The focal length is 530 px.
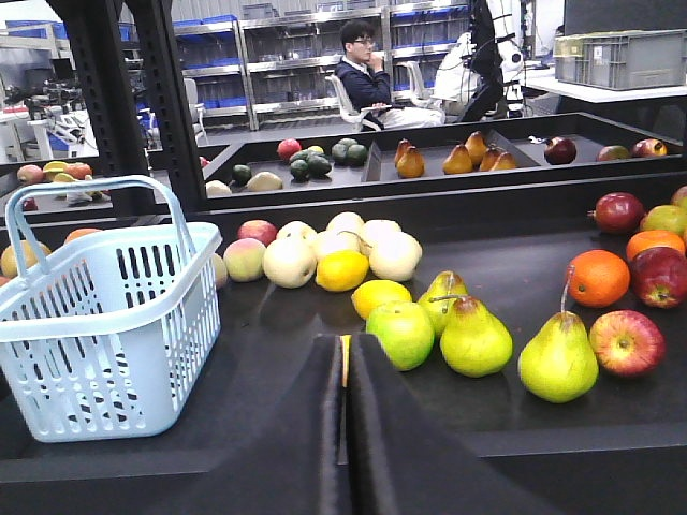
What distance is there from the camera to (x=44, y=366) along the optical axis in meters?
0.503

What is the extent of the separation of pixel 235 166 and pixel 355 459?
1.516 m

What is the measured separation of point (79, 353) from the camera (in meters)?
0.498

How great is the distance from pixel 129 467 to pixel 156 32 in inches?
32.83

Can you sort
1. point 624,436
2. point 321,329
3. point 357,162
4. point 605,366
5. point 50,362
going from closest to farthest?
point 624,436, point 50,362, point 605,366, point 321,329, point 357,162

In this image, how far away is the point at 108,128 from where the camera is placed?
3.516 feet

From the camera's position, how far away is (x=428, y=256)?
93.6 centimetres

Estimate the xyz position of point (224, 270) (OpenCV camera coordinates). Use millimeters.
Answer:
(-192, 48, 883)

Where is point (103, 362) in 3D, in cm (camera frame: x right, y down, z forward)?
(-22.1, 11.2, 50.2)

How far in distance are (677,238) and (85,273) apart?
82.6 centimetres

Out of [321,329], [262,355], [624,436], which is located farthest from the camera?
[321,329]

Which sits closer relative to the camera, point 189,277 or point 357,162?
point 189,277

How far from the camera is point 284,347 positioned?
696 millimetres

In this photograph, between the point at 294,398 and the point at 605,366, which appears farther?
the point at 605,366

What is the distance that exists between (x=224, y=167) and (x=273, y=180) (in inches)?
11.01

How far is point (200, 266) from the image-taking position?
23.86 inches

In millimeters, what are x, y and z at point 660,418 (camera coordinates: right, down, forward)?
(302, 167, 505)

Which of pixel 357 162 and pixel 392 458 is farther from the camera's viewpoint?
pixel 357 162

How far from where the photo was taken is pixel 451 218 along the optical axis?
106.9cm

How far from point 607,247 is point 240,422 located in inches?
26.53

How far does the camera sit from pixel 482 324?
57.3 cm

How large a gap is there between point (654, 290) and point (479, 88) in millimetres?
2263

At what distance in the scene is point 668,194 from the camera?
1037 millimetres
